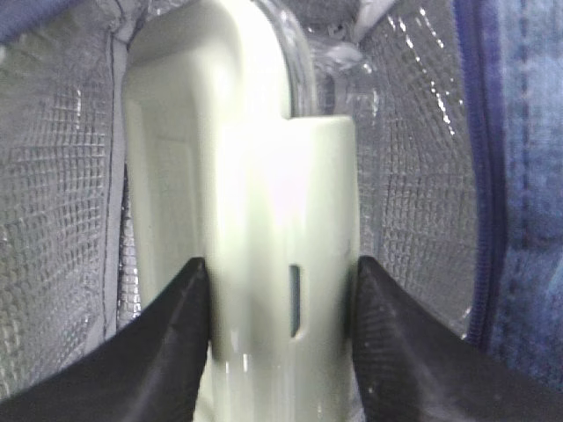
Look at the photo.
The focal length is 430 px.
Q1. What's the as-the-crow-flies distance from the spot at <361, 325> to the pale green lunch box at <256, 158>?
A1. The real-world distance between the spot at <361, 325> and the pale green lunch box at <256, 158> is approximately 1.8 inches.

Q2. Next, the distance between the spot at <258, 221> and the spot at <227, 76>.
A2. Measured point to point, the spot at <258, 221> and the spot at <227, 76> are 1.4 inches apart.

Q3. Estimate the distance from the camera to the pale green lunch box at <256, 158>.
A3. In this image, the depth of the pale green lunch box at <256, 158> is roughly 3.9 inches.

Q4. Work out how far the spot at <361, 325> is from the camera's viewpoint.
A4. From the lens, the spot at <361, 325> is about 4.0 inches away.

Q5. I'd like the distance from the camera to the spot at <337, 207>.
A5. In camera coordinates, the spot at <337, 207> has a depth of 4.2 inches.

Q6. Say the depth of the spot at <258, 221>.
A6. The spot at <258, 221> sits 3.9 inches from the camera.

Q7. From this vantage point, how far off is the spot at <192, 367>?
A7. In camera coordinates, the spot at <192, 367> has a depth of 3.6 inches.

